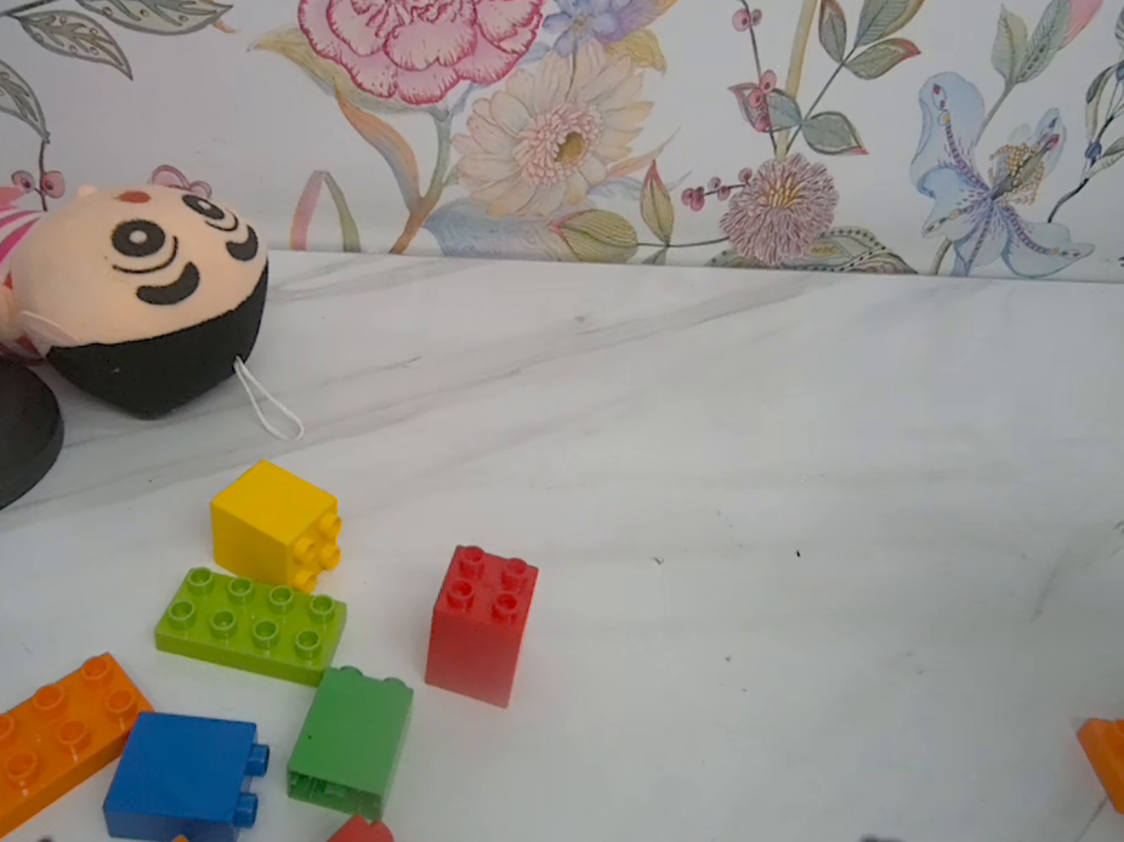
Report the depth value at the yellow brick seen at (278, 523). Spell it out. thirty-one centimetres
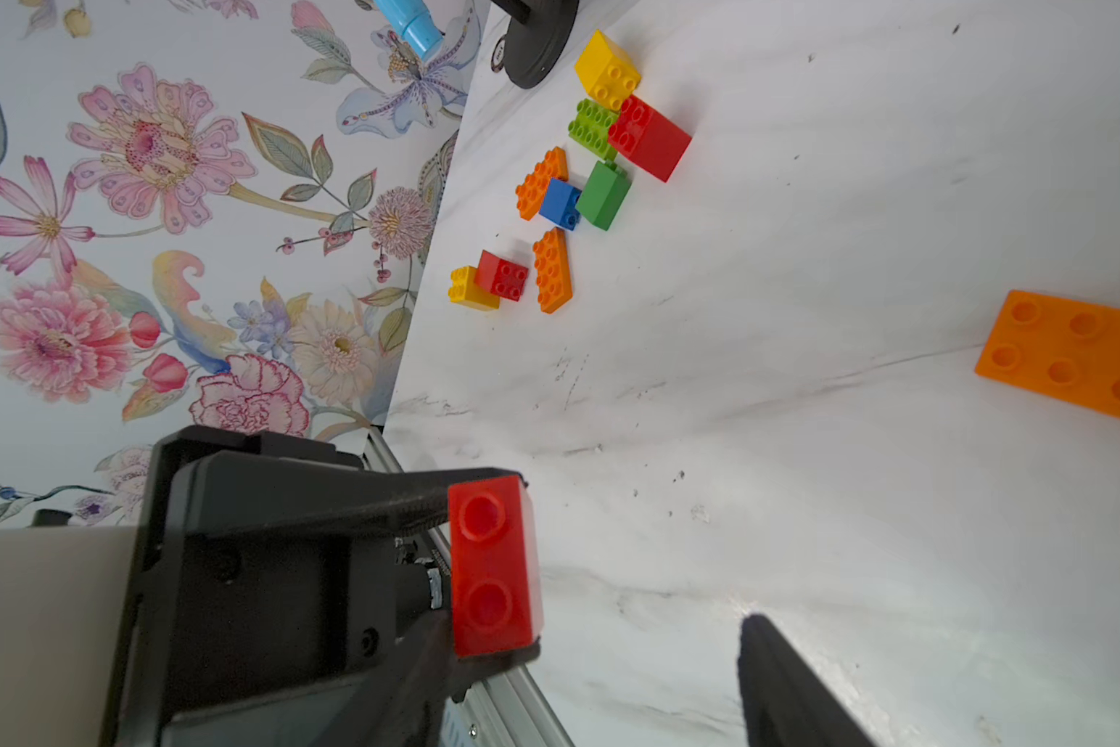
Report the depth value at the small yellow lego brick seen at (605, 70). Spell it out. thirty-five centimetres
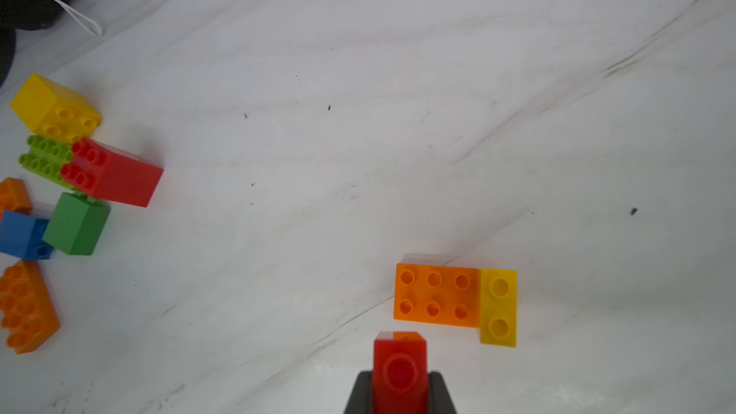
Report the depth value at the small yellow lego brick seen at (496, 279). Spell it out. fourteen centimetres
